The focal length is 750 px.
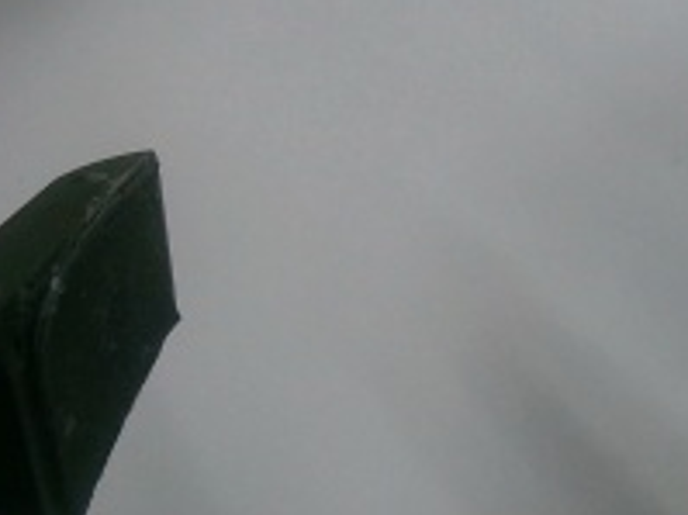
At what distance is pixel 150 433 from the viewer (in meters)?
0.18

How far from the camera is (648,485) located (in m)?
0.14

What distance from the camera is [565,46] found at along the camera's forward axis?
218 millimetres

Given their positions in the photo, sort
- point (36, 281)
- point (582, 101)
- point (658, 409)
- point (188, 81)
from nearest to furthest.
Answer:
point (36, 281)
point (658, 409)
point (582, 101)
point (188, 81)

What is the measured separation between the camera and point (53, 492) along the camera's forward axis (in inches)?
3.07

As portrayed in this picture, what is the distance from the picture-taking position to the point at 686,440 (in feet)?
0.47

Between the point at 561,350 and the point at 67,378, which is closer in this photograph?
the point at 67,378

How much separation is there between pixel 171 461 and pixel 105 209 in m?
0.10

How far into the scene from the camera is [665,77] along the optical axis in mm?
199

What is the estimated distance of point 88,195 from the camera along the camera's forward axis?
89 millimetres

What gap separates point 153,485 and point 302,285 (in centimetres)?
5.8

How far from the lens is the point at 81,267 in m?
0.08

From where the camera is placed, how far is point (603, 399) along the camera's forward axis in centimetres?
15.4

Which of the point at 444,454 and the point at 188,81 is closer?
the point at 444,454

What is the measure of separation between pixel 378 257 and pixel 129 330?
0.11 meters

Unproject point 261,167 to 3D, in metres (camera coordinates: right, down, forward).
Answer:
(-0.024, -0.027, 0.225)

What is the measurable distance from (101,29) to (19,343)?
254 mm

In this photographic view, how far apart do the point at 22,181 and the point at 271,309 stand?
11.3 cm

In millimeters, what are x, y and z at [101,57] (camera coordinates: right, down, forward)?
(-90, -75, 285)

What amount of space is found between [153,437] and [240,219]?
64 millimetres

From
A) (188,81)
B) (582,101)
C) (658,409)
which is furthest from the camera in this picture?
(188,81)

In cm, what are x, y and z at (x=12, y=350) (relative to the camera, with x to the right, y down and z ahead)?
(-3.0, 0.8, 7.1)

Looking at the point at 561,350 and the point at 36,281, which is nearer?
the point at 36,281
